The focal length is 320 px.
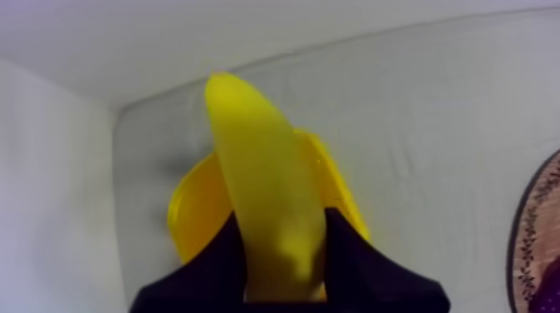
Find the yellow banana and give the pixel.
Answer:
(265,179)

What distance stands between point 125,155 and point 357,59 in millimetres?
402

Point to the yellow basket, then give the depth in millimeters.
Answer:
(191, 218), 344 millimeters

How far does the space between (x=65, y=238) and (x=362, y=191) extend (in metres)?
0.430

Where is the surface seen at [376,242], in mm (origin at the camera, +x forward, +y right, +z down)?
(388, 123, 106)

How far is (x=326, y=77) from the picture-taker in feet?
1.472

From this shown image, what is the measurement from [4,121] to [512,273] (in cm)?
71.3

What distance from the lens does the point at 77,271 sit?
15.55 inches

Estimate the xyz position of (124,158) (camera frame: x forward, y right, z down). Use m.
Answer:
(0.501, -0.262, -0.001)

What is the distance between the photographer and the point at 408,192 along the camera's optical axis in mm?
389

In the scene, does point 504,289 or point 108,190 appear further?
point 108,190

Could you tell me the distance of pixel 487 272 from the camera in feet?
1.113

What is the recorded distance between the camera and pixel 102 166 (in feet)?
1.627

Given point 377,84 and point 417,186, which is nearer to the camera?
point 417,186

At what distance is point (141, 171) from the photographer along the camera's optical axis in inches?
19.21

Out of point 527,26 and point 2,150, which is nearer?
point 2,150

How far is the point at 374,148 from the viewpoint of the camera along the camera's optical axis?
411mm

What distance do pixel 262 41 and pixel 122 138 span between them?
0.951 ft

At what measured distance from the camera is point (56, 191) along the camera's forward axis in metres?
0.391
